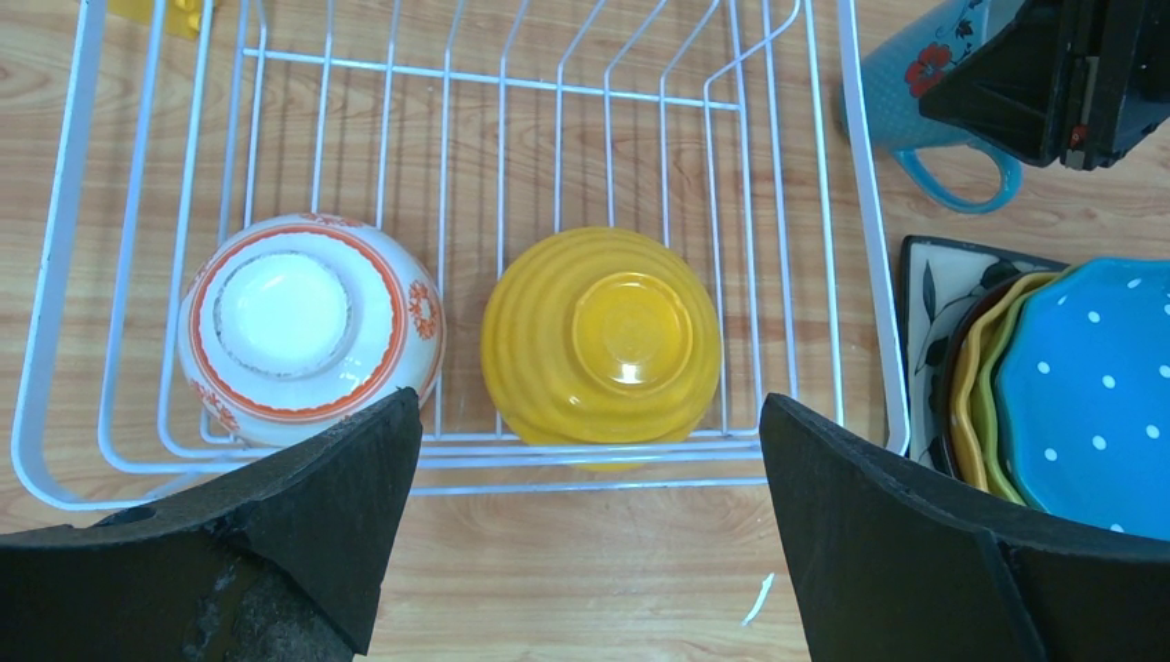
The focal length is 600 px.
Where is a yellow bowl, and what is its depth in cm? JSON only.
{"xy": [599, 344], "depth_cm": 25.8}
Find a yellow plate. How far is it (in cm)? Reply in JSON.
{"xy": [969, 454], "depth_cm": 32.3}
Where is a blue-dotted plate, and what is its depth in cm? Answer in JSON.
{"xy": [1082, 379], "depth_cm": 32.8}
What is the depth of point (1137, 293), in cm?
34.3
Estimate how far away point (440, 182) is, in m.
0.332
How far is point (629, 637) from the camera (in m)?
0.312
